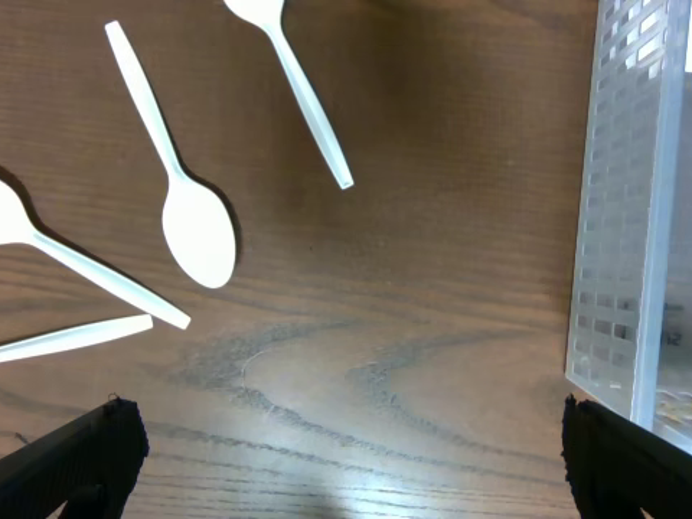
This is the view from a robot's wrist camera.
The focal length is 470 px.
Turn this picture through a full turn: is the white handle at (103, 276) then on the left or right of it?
Left.
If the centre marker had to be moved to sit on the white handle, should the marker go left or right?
Left.
